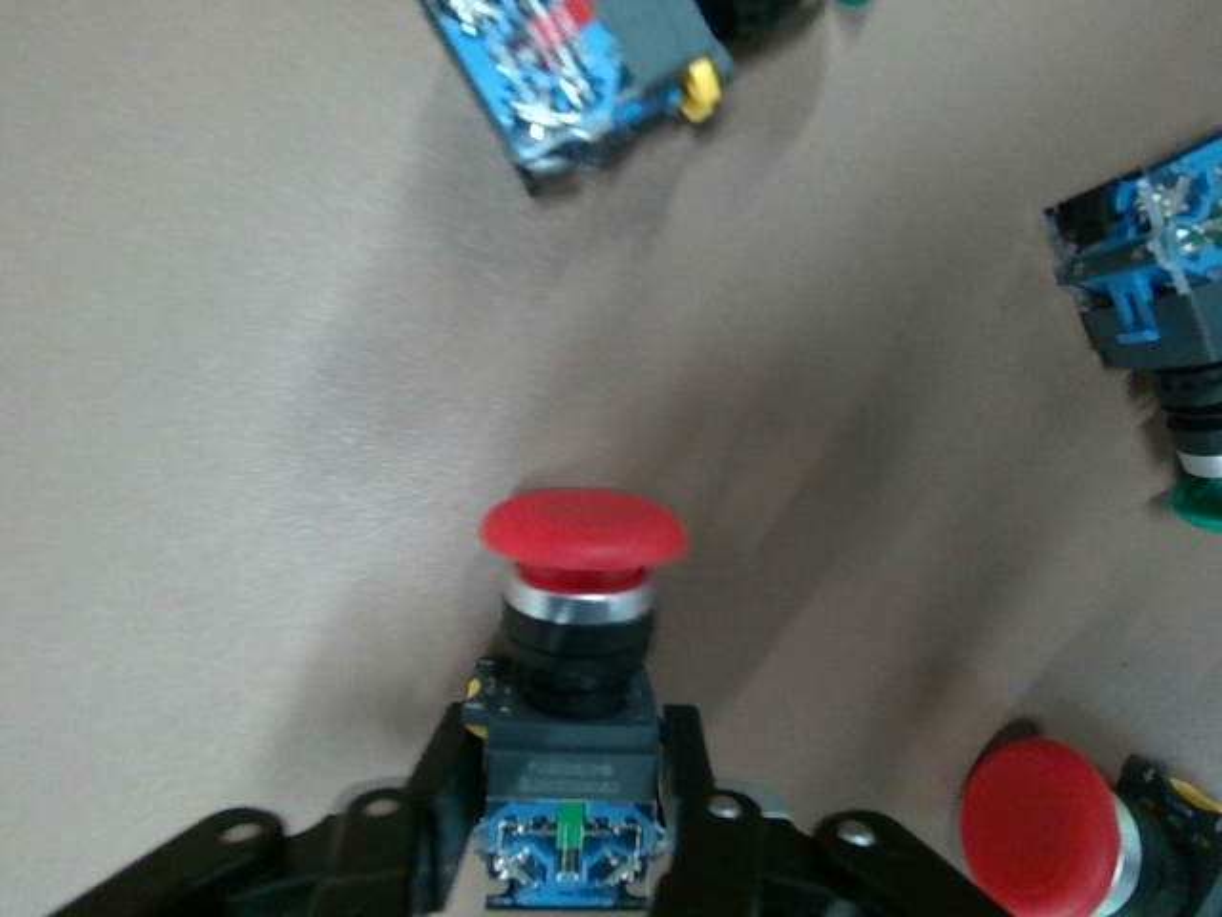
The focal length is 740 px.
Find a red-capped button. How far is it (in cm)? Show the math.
Location: (1037, 822)
Edges: (961, 827), (1117, 827)
Size in the image = 1117 - 961 = 156 px
Physical size ≈ 3.3 cm
Depth = focal length × physical size / size in the image = 740 × 3.3 / 156 = 15.7 cm
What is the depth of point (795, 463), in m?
0.164
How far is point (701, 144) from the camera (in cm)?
15.2
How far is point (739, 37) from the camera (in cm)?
14.9
